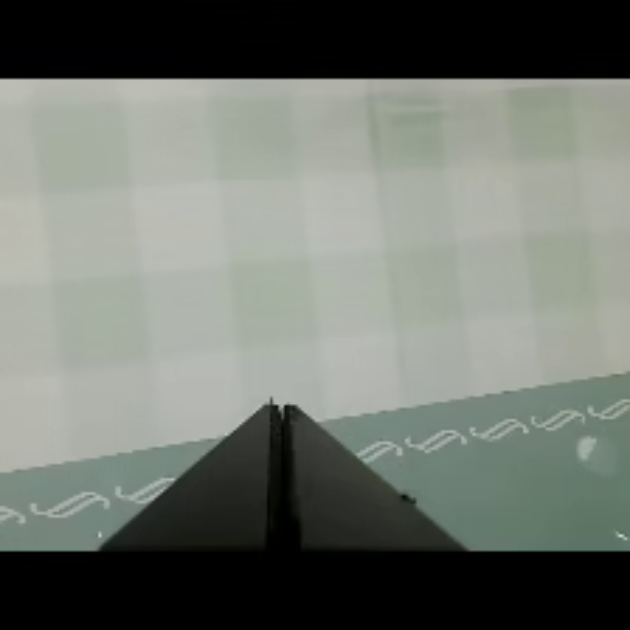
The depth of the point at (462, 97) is 13.8 inches.
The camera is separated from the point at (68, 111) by 11.9 inches.
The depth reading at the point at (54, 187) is 11.8 inches.
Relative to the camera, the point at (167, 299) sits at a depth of 12.1 inches.
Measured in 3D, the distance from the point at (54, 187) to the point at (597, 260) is 11.0 inches.
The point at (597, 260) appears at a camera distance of 14.3 inches.
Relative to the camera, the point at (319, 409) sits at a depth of 12.7 inches.
